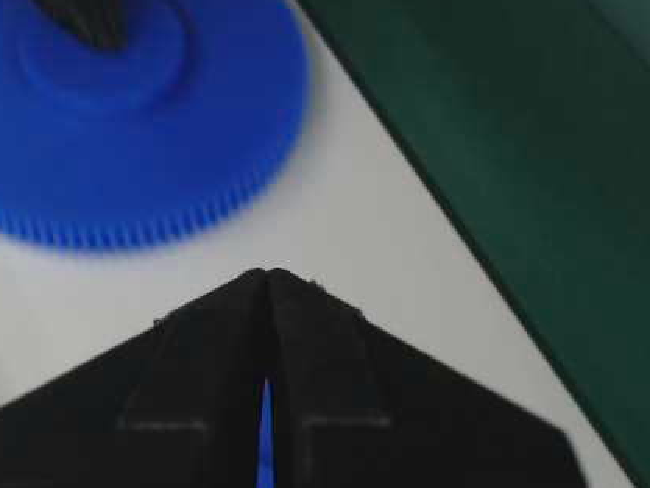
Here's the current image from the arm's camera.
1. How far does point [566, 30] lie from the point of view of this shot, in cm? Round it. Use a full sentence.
Point [566, 30] lies at roughly 44cm from the camera.
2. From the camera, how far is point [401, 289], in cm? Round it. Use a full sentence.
The camera sees point [401, 289] at a depth of 36cm.
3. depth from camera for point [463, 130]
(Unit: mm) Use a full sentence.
Along the camera's viewing axis, point [463, 130] is 405mm out.
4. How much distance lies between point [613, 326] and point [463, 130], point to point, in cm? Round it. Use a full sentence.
The Euclidean distance from point [613, 326] to point [463, 130] measures 10cm.
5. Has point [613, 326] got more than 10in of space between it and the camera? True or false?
True
